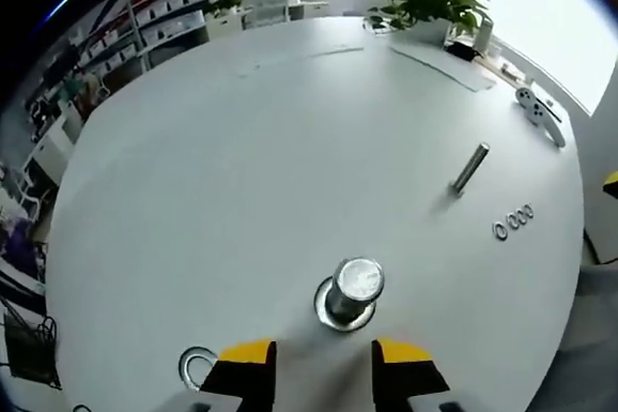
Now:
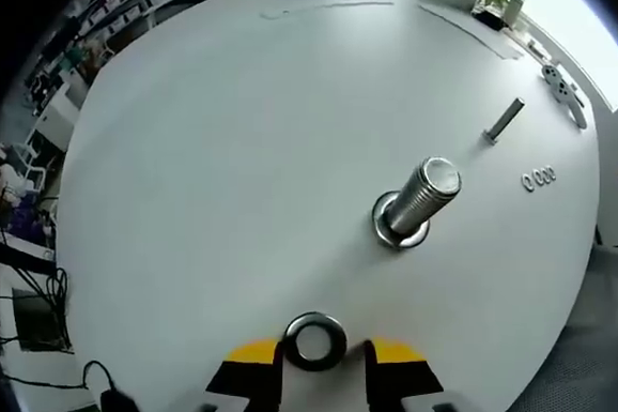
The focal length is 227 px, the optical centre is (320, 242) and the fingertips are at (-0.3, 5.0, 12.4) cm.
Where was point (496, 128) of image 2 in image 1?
[461, 180]
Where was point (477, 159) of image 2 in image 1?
[443, 215]
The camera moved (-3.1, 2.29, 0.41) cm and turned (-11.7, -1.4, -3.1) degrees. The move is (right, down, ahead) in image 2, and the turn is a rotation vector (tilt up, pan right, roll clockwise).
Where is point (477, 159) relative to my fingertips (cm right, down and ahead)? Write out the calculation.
In image 1: (443, 215)
Lens distortion: too large to triangulate
Depth by eye ~ 15.5 cm
Right of the camera ~ 13.8 cm
Down from the camera ~ -7.2 cm
From the fingertips = (right, down, depth) - fingertips = (13.8, -7.2, 15.5) - (-0.3, 5.0, 12.4) = (14.1, -12.2, 3.1) cm
Between the fingers? no
